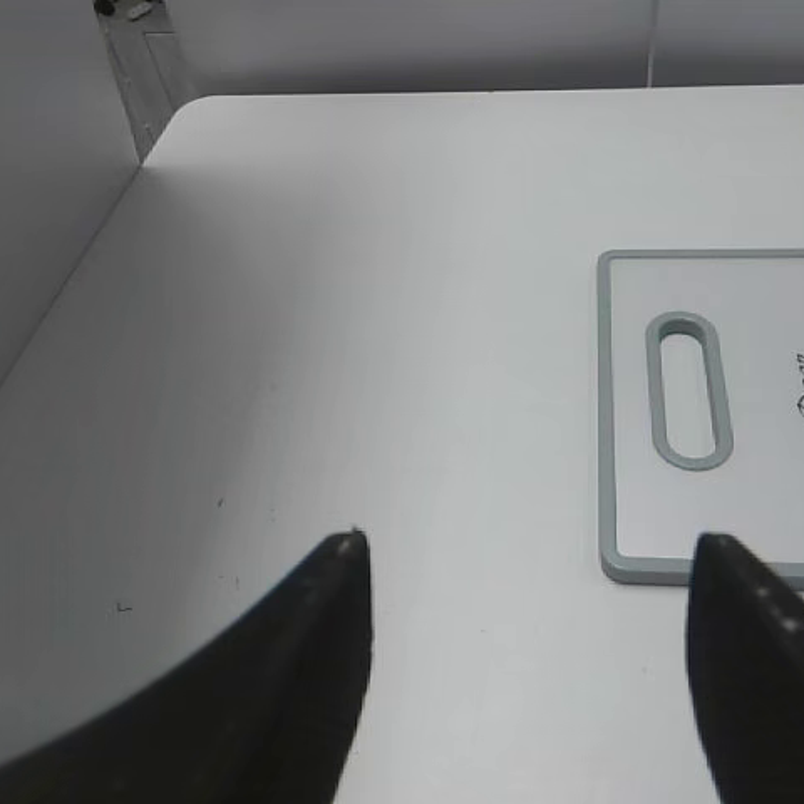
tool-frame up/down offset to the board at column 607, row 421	down by 104 mm
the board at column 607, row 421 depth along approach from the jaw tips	301 mm
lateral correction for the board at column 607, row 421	right
